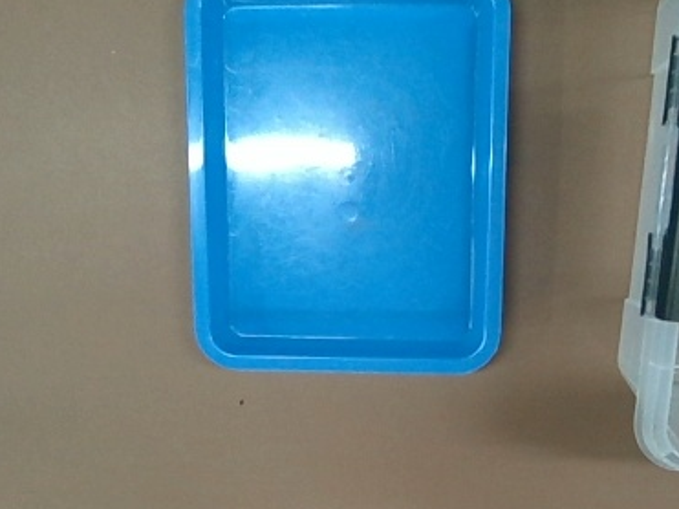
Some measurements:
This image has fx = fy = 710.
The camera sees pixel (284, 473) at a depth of six hundred fifty-one millimetres.
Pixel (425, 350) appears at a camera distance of six hundred thirteen millimetres.
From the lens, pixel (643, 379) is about four hundred fifty-one millimetres away.
